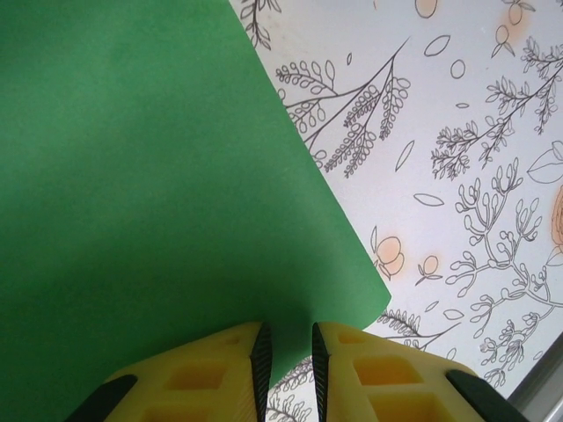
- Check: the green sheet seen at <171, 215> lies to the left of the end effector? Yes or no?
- yes
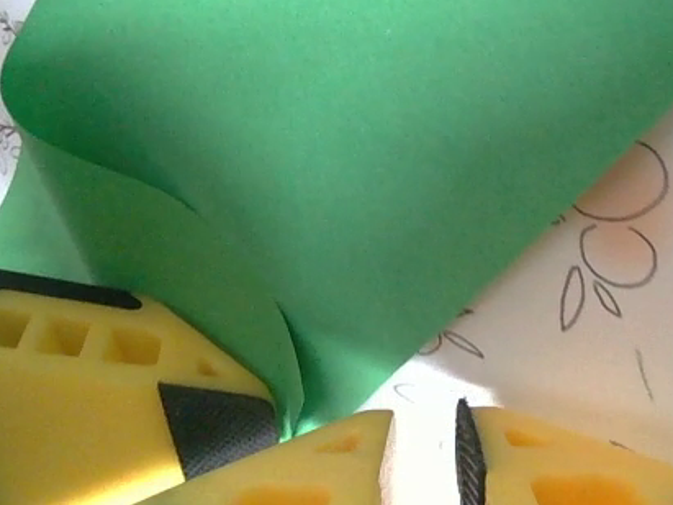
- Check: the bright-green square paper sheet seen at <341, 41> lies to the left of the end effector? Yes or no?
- yes
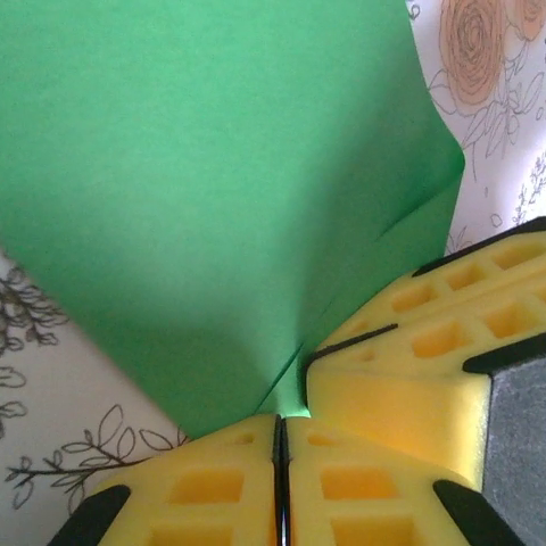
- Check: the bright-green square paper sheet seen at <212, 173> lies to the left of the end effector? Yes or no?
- yes
